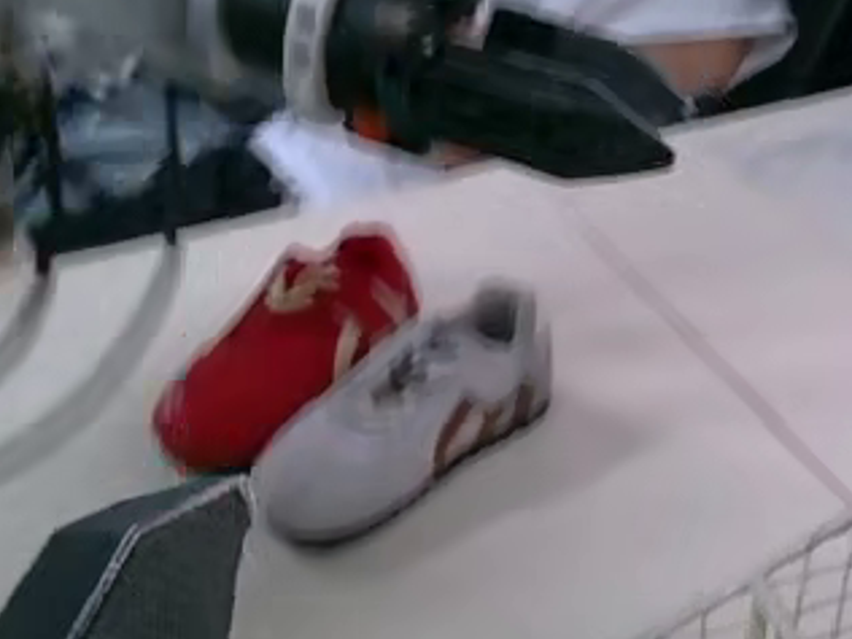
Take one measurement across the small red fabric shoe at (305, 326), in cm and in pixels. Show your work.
Real span ≈ 15.5 cm
Edge pixels: (167, 453), (396, 244)
Span in the image = √((396 - 167)² + (453 - 244)²) = 310 px
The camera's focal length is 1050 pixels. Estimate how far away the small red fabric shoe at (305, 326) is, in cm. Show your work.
Depth = focal length × real span / span in the image = 1050 × 15.5 / 310 = 52.5 cm
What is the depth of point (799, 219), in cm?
64.8
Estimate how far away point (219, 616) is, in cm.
9.4
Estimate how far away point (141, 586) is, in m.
0.075
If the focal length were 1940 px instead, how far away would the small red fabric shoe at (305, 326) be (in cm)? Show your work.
Depth = focal length × real span / span in the image = 1940 × 15.5 / 310 = 97.0 cm
